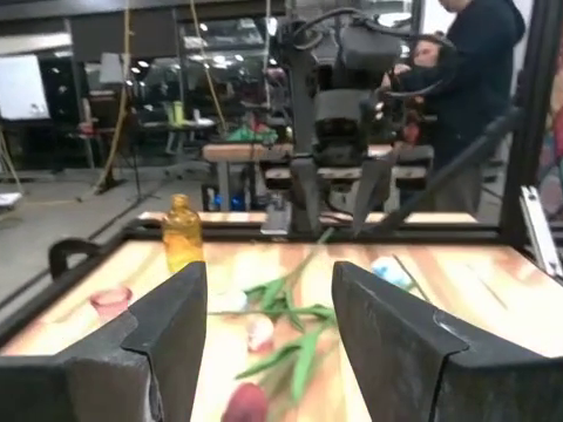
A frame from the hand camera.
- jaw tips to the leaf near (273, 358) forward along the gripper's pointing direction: 235 mm
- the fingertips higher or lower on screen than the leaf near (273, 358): higher
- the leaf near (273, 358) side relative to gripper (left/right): right
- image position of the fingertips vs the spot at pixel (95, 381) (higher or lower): higher
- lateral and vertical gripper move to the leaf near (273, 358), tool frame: 31 mm to the right, 229 mm down
